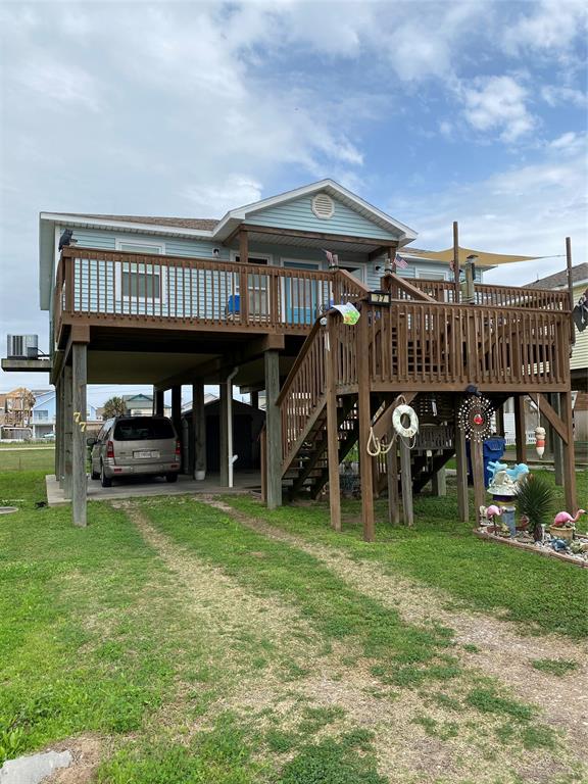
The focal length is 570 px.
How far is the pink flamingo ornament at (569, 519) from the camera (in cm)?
652.0
